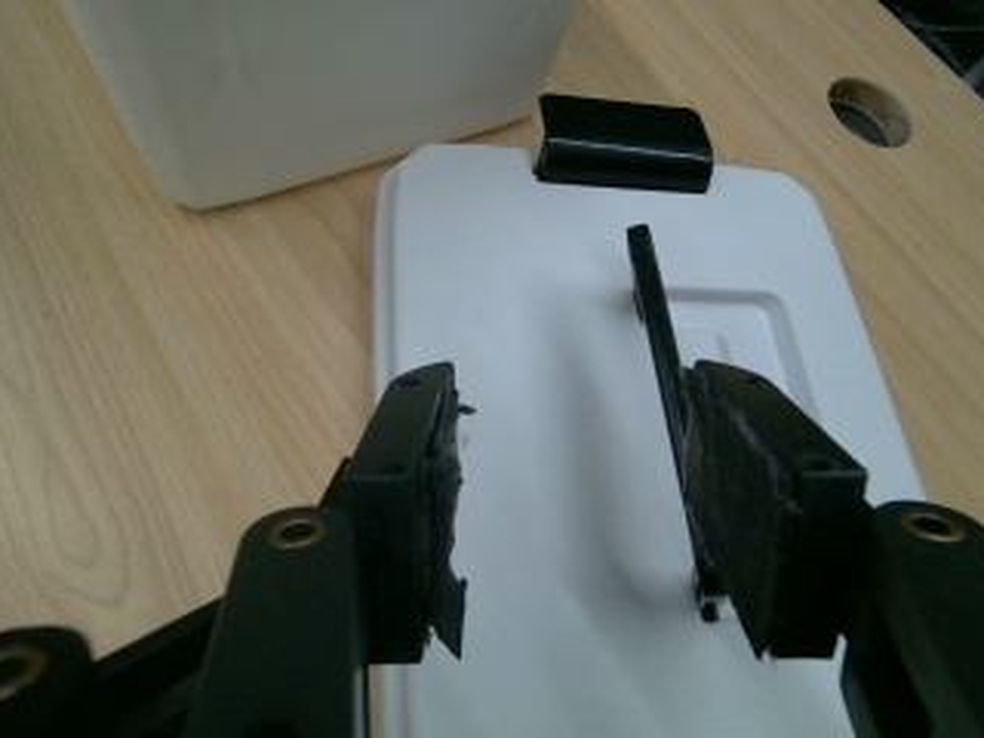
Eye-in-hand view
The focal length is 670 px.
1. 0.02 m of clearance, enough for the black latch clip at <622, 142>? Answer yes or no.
No.
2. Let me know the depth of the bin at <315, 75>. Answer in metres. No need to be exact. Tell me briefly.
From the viewpoint of this photo, the bin at <315, 75> is 0.21 m away.
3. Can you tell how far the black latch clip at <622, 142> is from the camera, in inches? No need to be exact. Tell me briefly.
The camera is separated from the black latch clip at <622, 142> by 9 in.
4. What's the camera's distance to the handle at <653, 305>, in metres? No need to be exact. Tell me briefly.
From where the picture was taken, the handle at <653, 305> is about 0.21 m away.
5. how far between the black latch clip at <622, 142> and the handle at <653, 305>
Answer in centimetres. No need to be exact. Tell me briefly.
Going straight from the black latch clip at <622, 142> to the handle at <653, 305> covers 7 cm.
